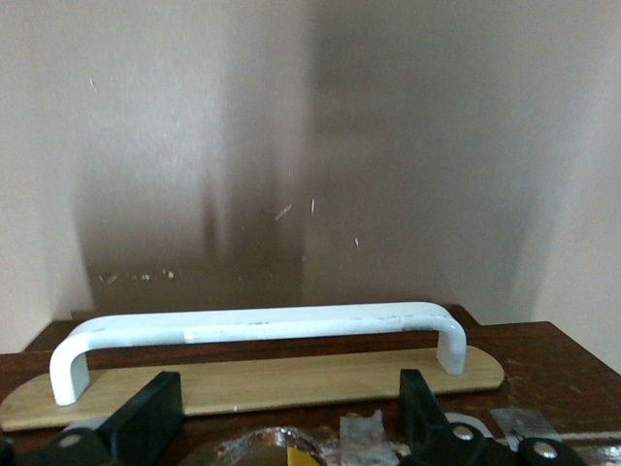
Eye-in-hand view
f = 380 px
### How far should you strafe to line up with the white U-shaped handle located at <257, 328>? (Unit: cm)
It comes to 1.5 centimeters left.

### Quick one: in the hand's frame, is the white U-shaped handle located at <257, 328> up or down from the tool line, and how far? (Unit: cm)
The gripper should go 2.1 centimeters up.

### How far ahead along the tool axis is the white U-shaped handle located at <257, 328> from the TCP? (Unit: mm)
Estimated 6 millimeters.

